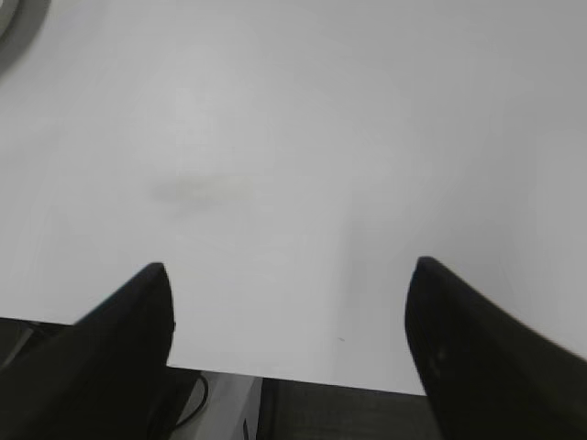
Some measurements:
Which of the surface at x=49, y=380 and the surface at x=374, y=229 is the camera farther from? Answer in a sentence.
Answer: Between the surface at x=374, y=229 and the surface at x=49, y=380, the one that lies farther from the camera is the surface at x=374, y=229.
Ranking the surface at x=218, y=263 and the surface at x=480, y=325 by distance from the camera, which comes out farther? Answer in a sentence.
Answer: From the camera's viewpoint, the farther of the surface at x=218, y=263 and the surface at x=480, y=325 is the surface at x=218, y=263.
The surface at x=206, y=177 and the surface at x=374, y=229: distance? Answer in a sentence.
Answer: Measured point to point, the surface at x=206, y=177 and the surface at x=374, y=229 are 13.0 cm apart.
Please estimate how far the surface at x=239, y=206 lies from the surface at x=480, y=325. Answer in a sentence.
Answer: A string stretched from the surface at x=239, y=206 to the surface at x=480, y=325 would measure 26.1 cm.
